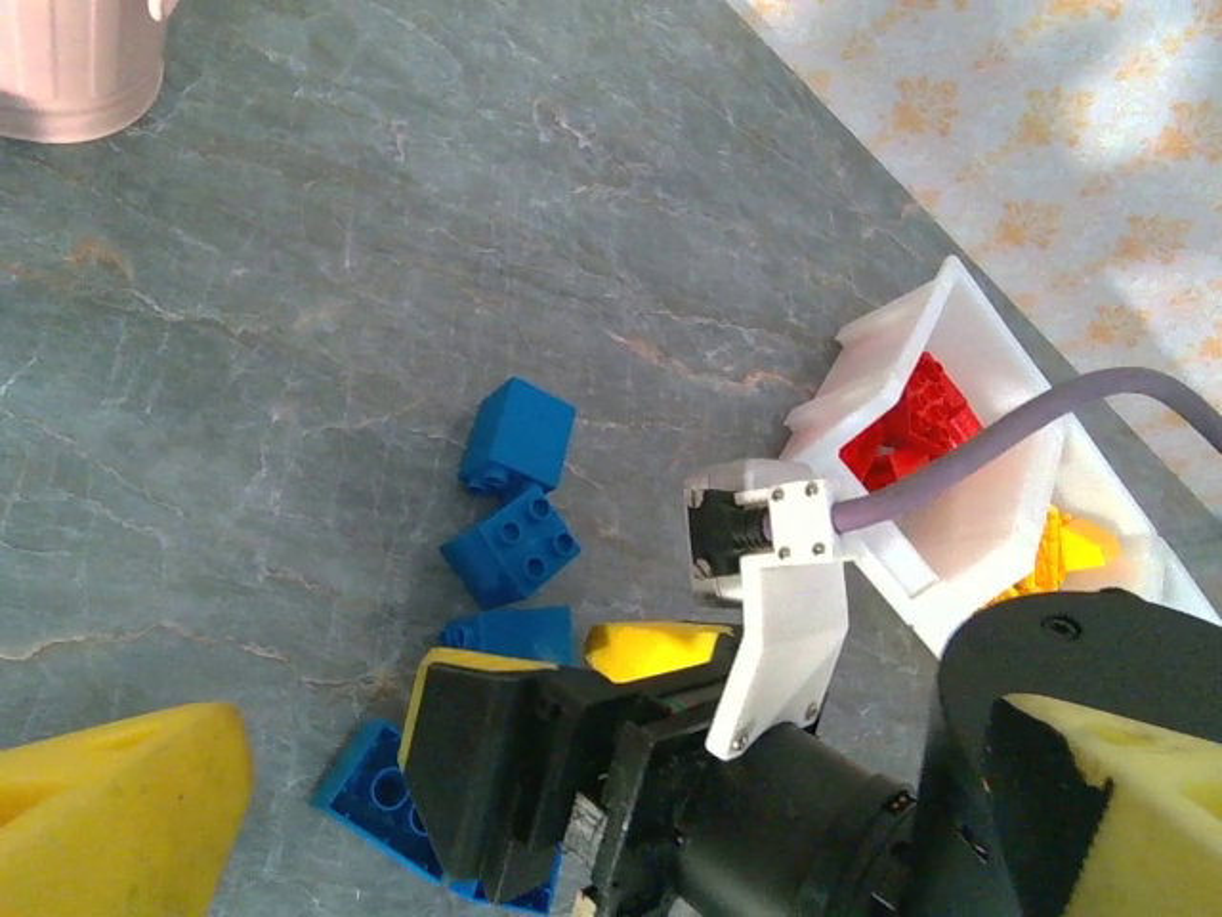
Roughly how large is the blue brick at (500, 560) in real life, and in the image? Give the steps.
Real size ~ 4.6 cm
Edges: (466, 584), (561, 519)
Size in the image = sqrt((561 - 466)**2 + (584 - 519)**2) = 115 px
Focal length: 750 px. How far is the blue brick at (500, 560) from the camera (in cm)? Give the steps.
Depth = focal length * real size / size in the image = 750 * 4.6 / 115 = 30.0 cm
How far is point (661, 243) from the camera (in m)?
0.423
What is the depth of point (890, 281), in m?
0.550
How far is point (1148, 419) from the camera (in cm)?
73.9
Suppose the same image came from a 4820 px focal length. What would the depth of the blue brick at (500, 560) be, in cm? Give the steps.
Depth = focal length * real size / size in the image = 4820 * 4.6 / 115 = 192.8 cm
